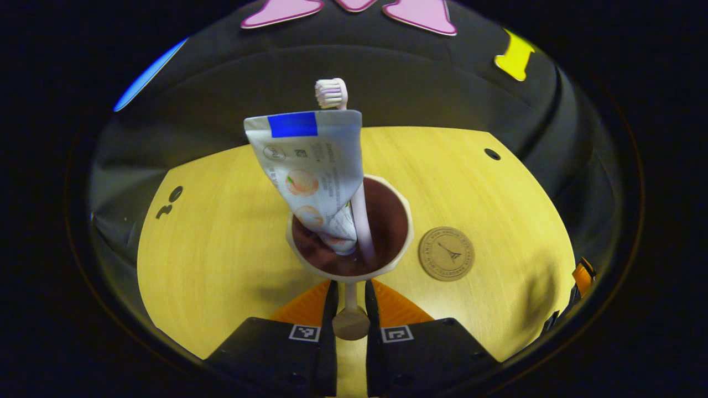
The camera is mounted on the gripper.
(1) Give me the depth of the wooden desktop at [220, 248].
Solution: About 8.4 inches.
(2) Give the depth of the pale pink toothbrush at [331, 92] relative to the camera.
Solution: About 3.4 inches.
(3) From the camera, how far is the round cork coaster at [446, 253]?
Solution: About 8.6 inches.
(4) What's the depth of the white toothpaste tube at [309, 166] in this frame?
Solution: About 2.9 inches.
